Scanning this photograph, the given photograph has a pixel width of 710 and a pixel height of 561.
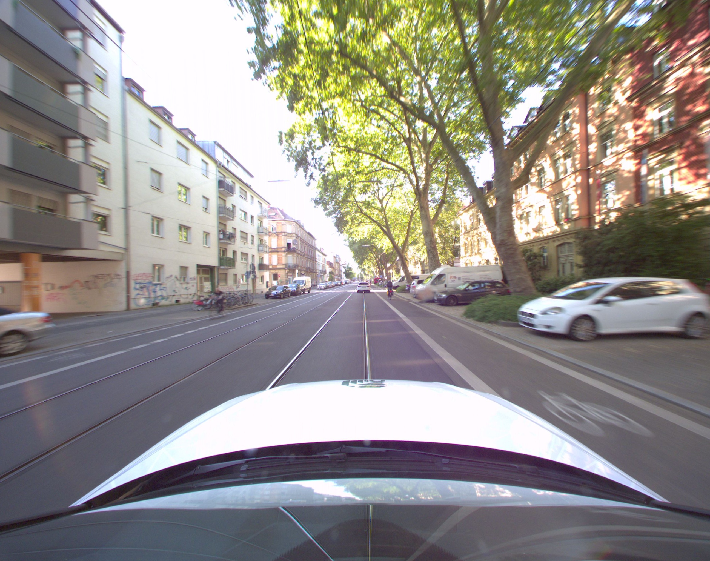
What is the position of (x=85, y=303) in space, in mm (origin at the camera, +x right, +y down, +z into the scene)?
(-17346, 1503, 16764)

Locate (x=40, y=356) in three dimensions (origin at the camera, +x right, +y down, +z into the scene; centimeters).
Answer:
(-817, 196, 679)

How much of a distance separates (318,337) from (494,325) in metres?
5.77

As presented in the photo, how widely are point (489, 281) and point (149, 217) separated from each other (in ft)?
76.2

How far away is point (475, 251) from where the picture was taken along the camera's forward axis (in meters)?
40.0

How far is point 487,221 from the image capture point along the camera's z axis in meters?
10.8

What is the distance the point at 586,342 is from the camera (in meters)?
6.20

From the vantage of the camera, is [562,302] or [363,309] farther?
[363,309]

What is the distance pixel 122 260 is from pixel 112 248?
0.92m

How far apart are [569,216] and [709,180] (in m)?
10.5

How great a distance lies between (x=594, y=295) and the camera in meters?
6.49

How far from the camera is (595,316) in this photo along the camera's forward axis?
6381 mm

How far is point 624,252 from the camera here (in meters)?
12.9

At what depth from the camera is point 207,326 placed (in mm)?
10664

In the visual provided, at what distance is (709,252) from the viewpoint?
12735 mm

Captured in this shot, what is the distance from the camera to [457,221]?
57291 millimetres

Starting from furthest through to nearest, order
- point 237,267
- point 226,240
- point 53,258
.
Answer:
point 237,267, point 226,240, point 53,258

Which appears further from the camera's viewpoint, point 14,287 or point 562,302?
point 14,287

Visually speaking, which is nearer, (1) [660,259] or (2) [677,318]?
(2) [677,318]

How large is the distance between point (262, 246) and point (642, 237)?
37.9 meters

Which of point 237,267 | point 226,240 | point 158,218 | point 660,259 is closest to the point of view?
point 660,259

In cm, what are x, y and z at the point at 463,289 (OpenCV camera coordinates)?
(612, 64, 1568)

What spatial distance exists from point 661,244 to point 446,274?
9.95m
